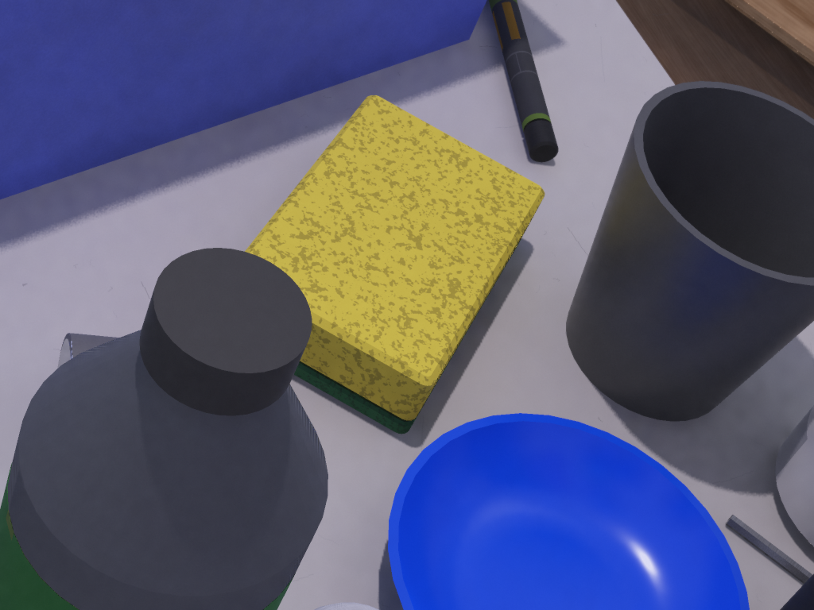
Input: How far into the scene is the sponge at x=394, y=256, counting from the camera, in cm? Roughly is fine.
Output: 52
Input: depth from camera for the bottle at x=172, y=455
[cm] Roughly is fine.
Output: 31
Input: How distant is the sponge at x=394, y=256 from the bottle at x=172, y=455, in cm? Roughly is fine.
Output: 22
